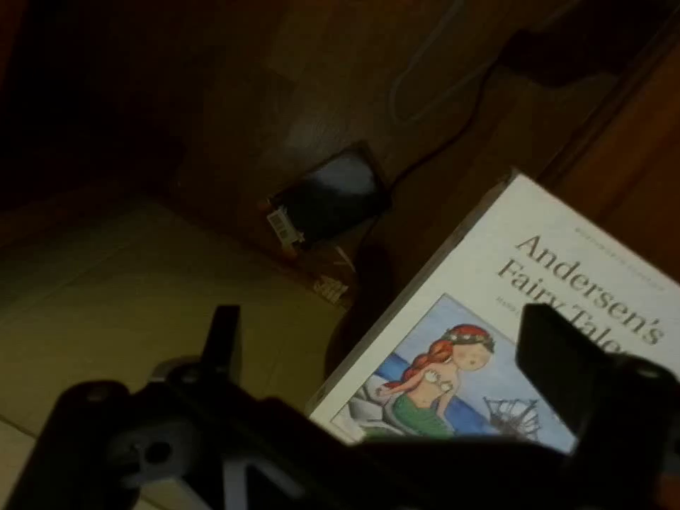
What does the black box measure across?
11.1 centimetres
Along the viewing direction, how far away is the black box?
82.1 centimetres
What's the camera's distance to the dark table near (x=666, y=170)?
26.3 centimetres
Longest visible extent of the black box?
19.1 centimetres
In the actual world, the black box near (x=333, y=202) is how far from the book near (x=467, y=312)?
55.0 centimetres
